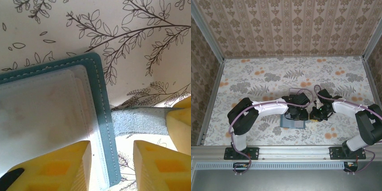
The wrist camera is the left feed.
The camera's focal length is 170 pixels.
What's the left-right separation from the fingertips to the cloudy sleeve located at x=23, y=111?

For the cloudy sleeve located at x=23, y=111: 1.9 in to the left.

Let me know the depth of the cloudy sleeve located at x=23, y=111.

Roughly 3.6 in.

